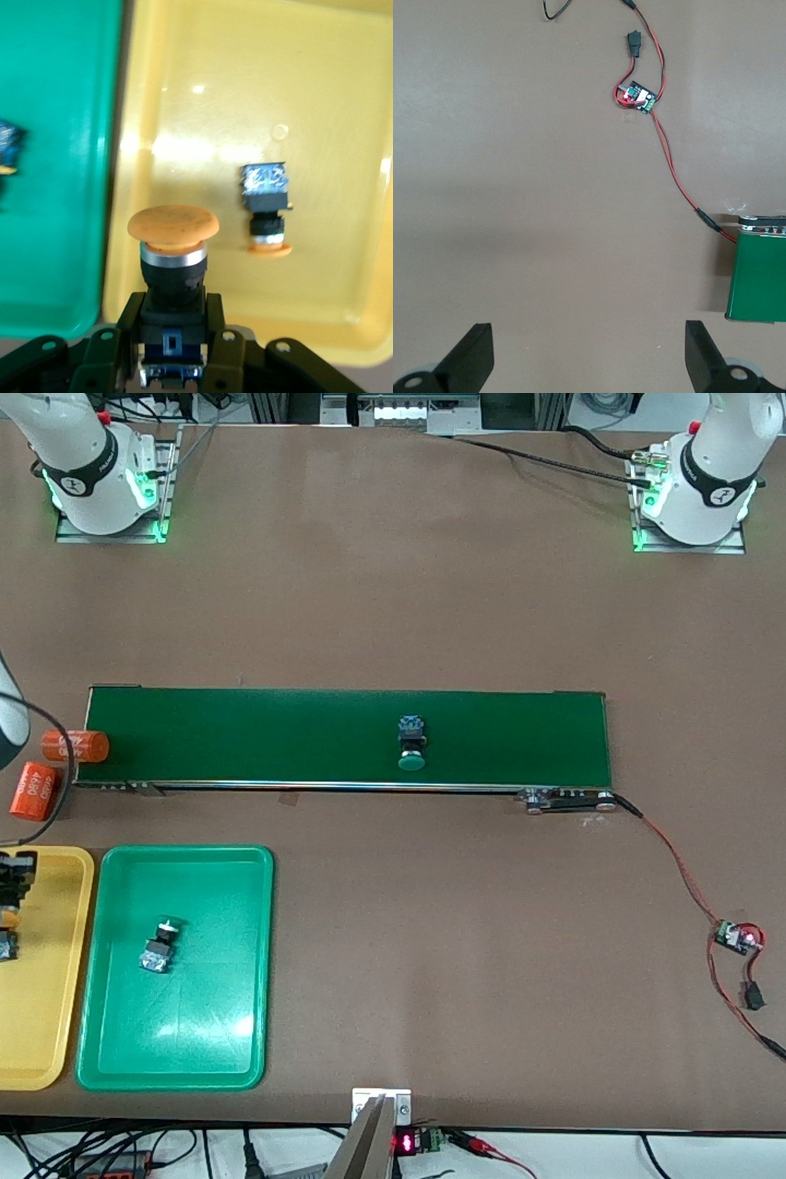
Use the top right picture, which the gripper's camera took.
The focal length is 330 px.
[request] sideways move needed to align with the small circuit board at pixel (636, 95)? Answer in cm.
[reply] right by 5.0
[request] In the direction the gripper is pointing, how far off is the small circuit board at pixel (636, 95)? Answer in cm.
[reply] 39.3
